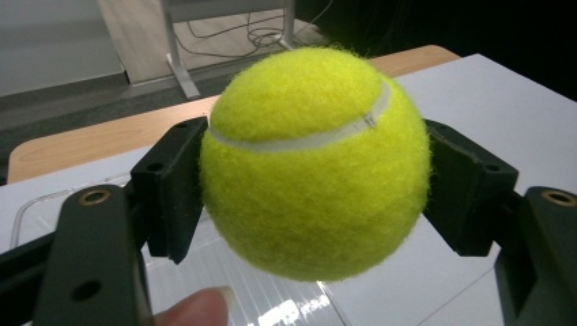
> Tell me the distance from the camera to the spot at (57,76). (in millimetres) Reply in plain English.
Somewhere near 1510 mm.
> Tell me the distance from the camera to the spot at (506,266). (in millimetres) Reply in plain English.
Somewhere near 73 mm.
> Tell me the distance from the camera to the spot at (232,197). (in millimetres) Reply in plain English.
Somewhere near 80 mm.
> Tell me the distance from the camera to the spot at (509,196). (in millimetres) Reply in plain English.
Somewhere near 78 mm.
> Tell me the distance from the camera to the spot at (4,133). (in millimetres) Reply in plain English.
Somewhere near 1332 mm.
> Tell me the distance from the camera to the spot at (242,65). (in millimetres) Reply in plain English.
Somewhere near 1944 mm.
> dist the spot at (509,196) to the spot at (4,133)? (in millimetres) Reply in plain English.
About 1846 mm, straight-line.
